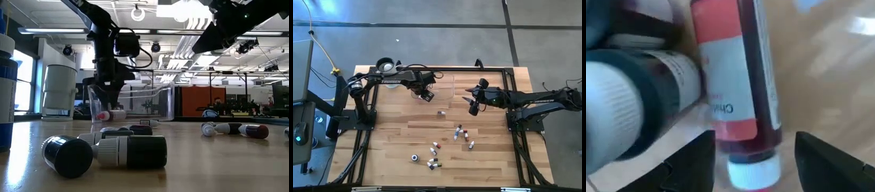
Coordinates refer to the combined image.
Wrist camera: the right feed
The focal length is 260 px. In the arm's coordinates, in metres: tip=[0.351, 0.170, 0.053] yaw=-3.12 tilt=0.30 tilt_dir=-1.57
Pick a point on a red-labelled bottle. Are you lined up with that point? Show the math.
Red-labelled bottle: at (739, 81)
Where the gripper would land: (759, 142)
Offset right in the image ≈ -0.008 m
Offset up in the image ≈ 0.026 m
Image right, in the arm's axes = (cos(yaw), sin(yaw)) = (cos(-3.12), sin(-3.12)) = (-1.000, -0.022)
Image up, in the arm's axes = (-sin(yaw), cos(yaw)) = (0.022, -1.000)
Move = offset right × image right + offset up × image up = -0.008 × (-1.000, -0.022) + 0.026 × (0.022, -1.000) = (0.009, -0.026) m
New position = tip + move = (0.351, 0.170) + (0.009, -0.026) = (0.360, 0.144) m
Length of the move = √(0.009² + (-0.026)²) = 0.028 m
Lined up (within 0.02 m)? 0.028 ≥ 0.02, so no
